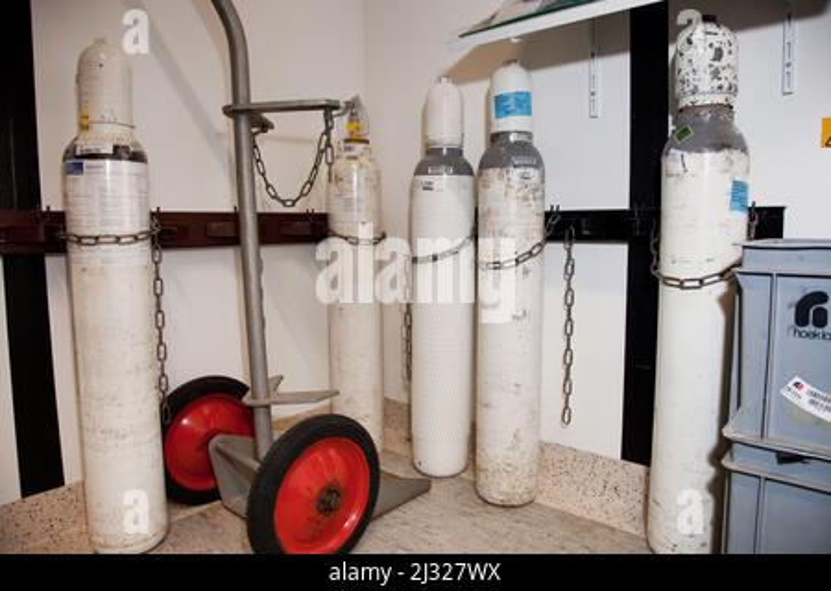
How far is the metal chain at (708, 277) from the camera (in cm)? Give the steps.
Edge pixels: (650, 242), (733, 277)
True span ≈ 23.2 cm
Span in the image = sqrt((733 - 650)^2 + (277 - 242)^2) = 90 px
Focal length ≈ 560 px
Distance = focal length * true span / span in the image = 560 * 23.2 / 90 = 144.4 cm
